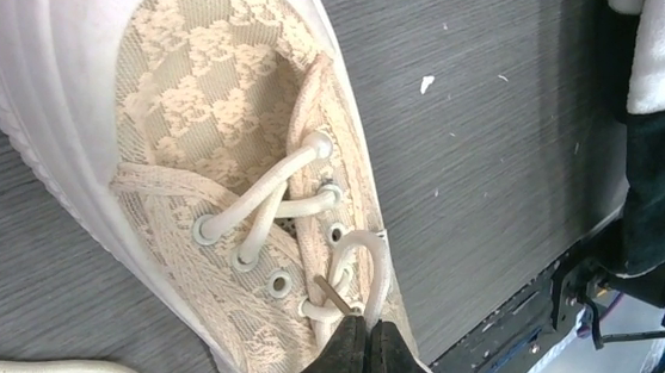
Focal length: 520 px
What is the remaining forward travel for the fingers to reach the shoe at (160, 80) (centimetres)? 3.5
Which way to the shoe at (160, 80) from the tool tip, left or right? left
